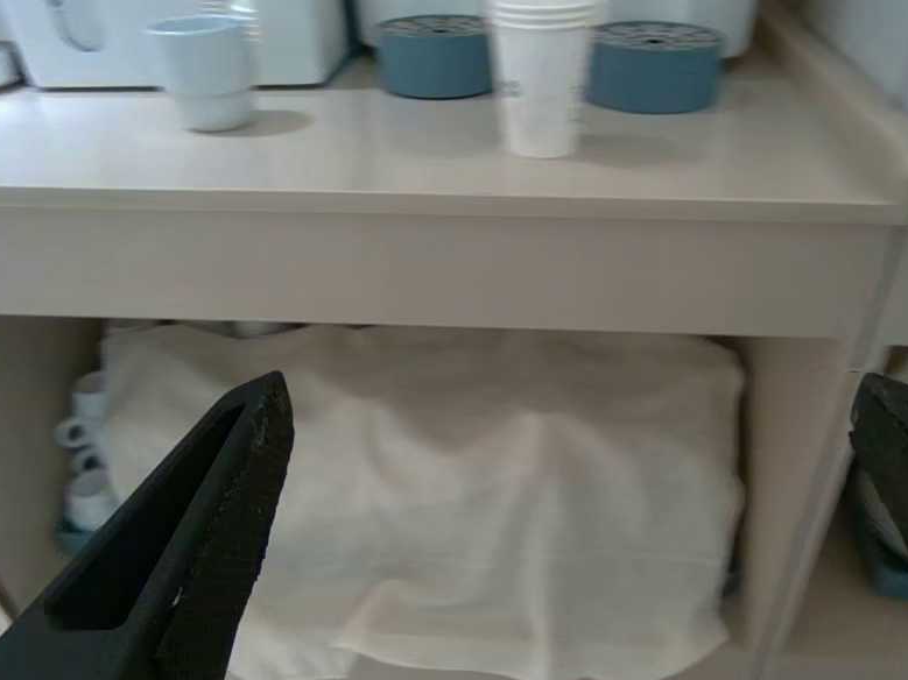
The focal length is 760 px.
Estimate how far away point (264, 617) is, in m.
0.824
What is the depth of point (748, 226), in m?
0.497
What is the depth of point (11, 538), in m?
0.827
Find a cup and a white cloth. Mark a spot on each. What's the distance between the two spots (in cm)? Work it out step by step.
Cup: pixel (202, 54), depth: about 57.2 cm
White cloth: pixel (507, 510), depth: about 77.8 cm
Difference across the image: about 43.5 cm
Depth difference = 77.8 - 57.2 = 20.6 cm
Straight-line distance = sqrt(difference across the image^2 + depth difference^2) = sqrt(43.5^2 + 20.6^2) = 48.1 cm
